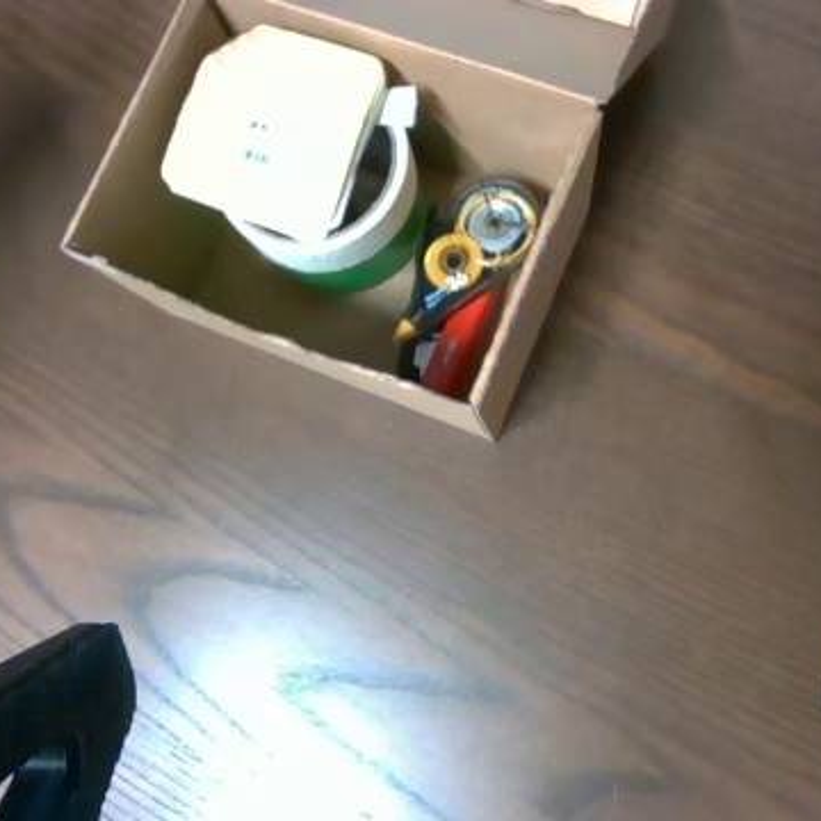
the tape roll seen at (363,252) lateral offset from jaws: left: 5.3 centimetres
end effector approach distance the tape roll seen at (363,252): 26.4 centimetres
